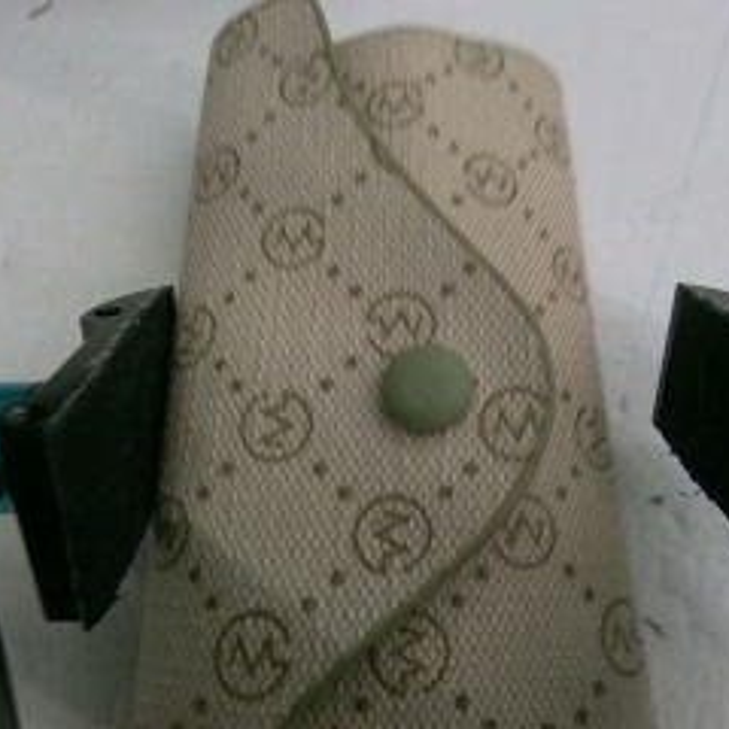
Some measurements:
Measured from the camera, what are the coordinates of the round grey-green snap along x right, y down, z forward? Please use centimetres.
0.7, 0.3, 8.2

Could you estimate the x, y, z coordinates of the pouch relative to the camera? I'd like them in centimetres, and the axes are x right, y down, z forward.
0.3, 1.2, 8.2

